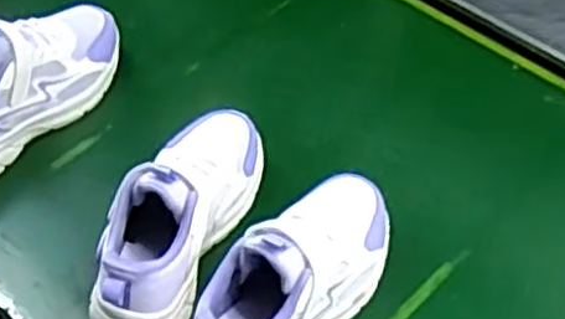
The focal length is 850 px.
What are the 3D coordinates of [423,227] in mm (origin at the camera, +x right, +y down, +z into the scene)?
(125, 62, 785)

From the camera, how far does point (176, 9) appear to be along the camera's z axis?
3.072 feet

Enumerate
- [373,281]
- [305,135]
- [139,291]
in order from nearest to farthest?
[139,291], [373,281], [305,135]

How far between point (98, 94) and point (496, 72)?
40.3 centimetres

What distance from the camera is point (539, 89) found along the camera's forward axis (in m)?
0.893

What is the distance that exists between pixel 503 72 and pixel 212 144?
1.110 feet

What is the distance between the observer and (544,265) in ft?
2.512

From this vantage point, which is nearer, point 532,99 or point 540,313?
point 540,313

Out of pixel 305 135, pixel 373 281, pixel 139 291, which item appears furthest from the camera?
pixel 305 135

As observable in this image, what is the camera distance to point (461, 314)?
2.379 ft

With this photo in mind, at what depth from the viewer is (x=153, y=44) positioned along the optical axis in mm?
899

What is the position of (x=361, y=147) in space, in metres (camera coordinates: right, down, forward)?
(0.075, -0.011, 0.851)

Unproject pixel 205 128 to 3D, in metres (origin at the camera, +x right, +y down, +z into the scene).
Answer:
(-0.069, -0.027, 0.757)

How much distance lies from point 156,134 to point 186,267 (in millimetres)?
208

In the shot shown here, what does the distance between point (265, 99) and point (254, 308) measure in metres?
0.265

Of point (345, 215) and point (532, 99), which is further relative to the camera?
point (532, 99)

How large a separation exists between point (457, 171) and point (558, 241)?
113mm

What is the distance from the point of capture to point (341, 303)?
0.686 m

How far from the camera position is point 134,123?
84.2 cm

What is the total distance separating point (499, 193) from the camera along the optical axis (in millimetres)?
827

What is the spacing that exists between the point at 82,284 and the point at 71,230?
2.56 inches

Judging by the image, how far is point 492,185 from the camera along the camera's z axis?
0.834 m
